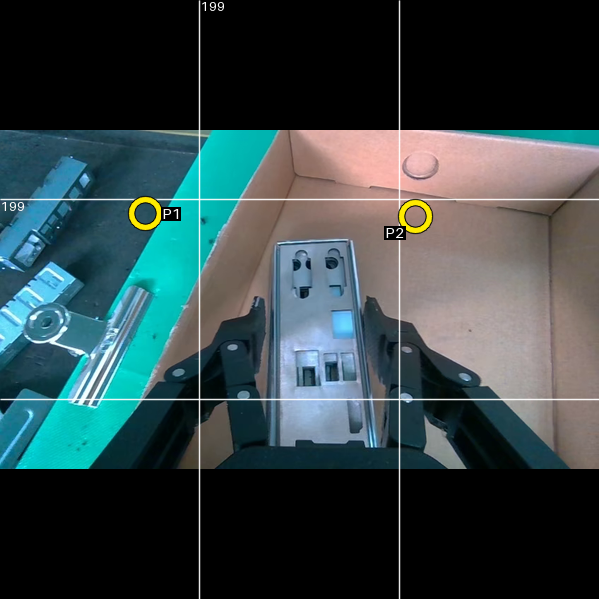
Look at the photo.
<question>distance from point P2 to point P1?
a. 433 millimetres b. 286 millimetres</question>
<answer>b</answer>
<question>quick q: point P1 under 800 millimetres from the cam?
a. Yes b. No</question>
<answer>a</answer>
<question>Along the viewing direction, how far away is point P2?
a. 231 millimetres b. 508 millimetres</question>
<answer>a</answer>
